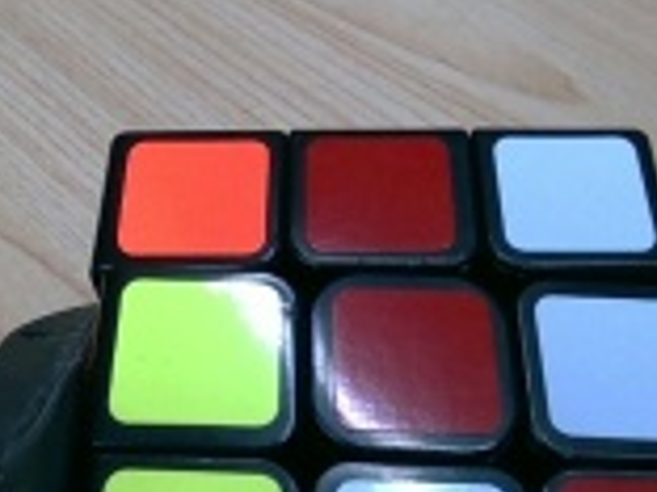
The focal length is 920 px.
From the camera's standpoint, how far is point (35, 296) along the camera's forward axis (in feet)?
0.493

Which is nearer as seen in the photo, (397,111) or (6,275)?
(6,275)

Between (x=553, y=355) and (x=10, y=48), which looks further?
(x=10, y=48)

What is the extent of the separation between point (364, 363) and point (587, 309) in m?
0.023

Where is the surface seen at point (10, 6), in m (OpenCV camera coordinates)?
(-0.065, -0.049, 0.192)

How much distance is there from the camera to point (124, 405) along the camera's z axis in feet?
0.273

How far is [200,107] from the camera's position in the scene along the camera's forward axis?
6.95 inches

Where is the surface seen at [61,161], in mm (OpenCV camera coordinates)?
(-49, -15, 167)

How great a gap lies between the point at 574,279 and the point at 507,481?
0.024 m

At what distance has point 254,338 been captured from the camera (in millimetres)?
87

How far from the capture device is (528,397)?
0.085m

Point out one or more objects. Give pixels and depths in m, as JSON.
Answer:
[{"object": "puzzle cube", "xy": [402, 397], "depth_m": 0.084}]

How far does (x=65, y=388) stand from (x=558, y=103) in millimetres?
127

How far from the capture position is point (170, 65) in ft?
0.601

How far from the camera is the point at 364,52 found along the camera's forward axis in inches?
7.38

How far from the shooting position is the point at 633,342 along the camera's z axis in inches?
3.45

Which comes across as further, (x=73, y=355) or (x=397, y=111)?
(x=397, y=111)

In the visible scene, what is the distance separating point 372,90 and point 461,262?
0.308 ft
